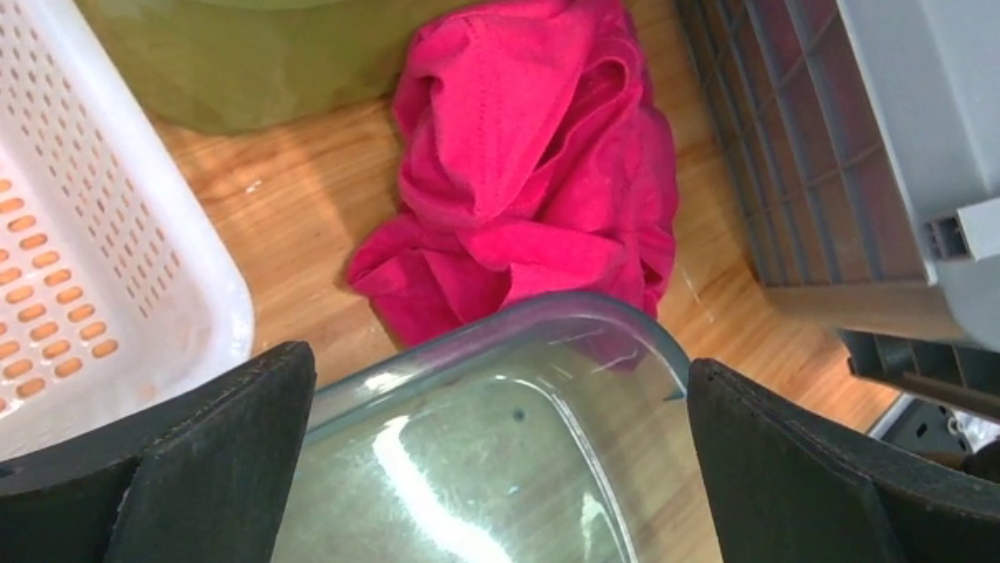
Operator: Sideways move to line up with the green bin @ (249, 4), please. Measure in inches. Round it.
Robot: Approximately 3 inches to the left.
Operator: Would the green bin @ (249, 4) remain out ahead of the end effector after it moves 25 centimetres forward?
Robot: Nope
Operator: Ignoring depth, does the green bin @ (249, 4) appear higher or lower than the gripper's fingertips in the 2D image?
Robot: The green bin @ (249, 4) is higher in the 2D image.
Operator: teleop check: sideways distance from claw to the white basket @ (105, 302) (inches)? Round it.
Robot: Around 7 inches to the left.
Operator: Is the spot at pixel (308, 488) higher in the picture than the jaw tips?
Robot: Nope.
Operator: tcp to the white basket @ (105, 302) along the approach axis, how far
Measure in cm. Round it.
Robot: About 10 centimetres, forward only.
